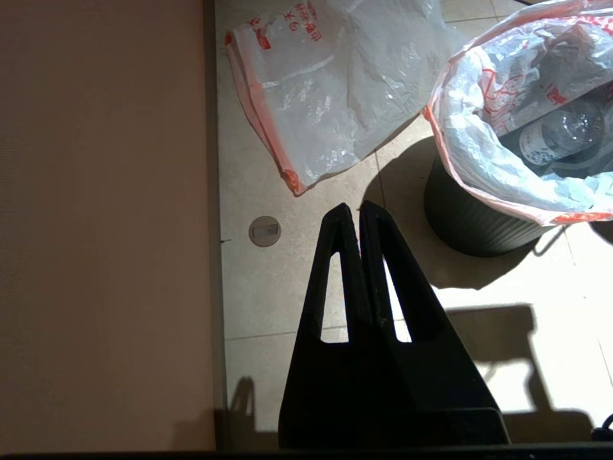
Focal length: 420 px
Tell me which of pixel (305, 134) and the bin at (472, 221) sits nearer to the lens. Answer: The bin at (472, 221).
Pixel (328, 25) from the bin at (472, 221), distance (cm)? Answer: 59.0 cm.
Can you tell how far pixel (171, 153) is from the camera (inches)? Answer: 22.0 in.
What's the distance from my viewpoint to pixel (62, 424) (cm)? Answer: 26.3 cm.
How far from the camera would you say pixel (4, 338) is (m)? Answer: 0.224 m.
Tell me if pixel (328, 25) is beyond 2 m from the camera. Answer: No.
